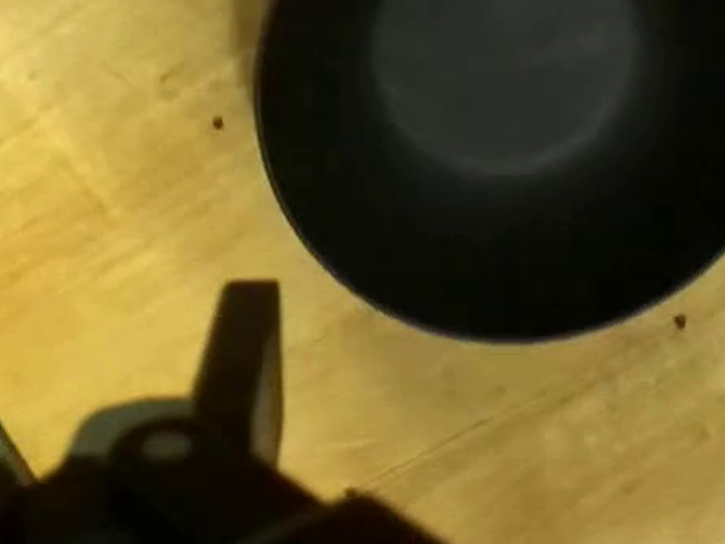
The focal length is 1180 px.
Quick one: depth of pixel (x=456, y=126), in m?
About 0.427 meters from the camera.

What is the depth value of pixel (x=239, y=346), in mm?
The depth is 135 millimeters.

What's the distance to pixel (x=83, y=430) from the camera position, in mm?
Looks like 478 millimeters.

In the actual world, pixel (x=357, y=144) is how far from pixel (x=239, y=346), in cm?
28.9 centimeters or so.

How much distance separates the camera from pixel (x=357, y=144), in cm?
It's 41.9 centimeters away.

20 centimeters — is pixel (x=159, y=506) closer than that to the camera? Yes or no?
yes

